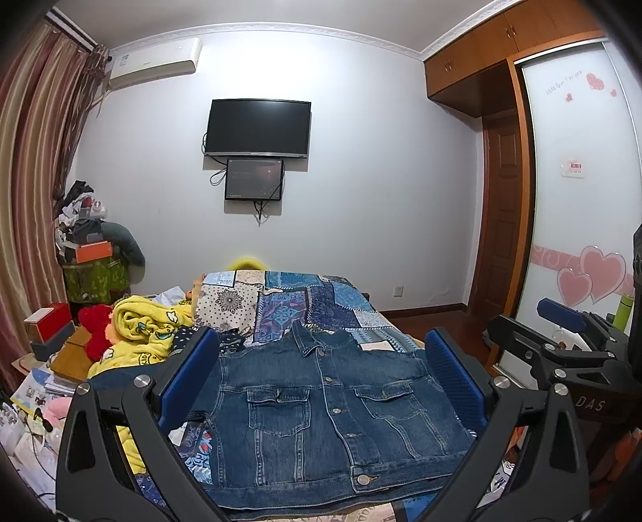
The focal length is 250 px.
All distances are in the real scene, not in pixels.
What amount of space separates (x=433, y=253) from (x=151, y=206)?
2400mm

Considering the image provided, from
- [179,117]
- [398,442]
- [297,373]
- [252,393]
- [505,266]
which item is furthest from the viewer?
[505,266]

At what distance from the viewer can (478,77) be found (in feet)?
3.696

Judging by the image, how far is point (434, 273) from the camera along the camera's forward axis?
7.064ft

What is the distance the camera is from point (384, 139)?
176.7 cm

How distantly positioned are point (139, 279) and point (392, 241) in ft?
6.858

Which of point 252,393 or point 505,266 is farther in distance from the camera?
point 505,266

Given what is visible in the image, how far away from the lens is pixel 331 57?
59.47 inches

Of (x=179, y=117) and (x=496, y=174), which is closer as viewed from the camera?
(x=179, y=117)

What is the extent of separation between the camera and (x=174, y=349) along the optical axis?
0.528 metres

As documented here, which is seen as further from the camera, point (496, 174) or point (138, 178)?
point (496, 174)

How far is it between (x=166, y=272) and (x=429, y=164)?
7.663ft

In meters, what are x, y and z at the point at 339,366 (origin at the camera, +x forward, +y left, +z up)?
(0.563, -0.043, -0.263)

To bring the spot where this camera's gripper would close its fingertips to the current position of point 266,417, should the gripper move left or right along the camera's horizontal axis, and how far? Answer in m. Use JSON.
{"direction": "left", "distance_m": 0.102}

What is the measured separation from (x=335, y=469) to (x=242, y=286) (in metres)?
0.790

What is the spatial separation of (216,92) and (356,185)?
1.305m

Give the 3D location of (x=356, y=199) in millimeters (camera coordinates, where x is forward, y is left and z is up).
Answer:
(1827, -266, 457)

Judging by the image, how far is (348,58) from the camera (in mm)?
1538

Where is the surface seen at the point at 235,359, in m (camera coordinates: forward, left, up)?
(0.547, 0.212, -0.246)

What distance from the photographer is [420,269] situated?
6.910 ft

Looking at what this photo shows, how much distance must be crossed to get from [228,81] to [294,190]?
1.031m

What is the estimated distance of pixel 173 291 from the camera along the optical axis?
108.3 cm

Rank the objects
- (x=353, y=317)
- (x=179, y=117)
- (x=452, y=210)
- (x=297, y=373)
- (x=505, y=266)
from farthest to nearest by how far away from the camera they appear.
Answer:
(x=452, y=210), (x=505, y=266), (x=179, y=117), (x=353, y=317), (x=297, y=373)

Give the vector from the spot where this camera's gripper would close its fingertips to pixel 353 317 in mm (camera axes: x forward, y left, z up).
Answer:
(816, -125, -192)

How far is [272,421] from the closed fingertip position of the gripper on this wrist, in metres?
0.362

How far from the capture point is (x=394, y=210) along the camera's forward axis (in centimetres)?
191.5

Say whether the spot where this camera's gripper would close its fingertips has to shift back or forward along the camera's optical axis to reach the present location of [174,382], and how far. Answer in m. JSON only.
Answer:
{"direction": "back", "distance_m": 0.061}
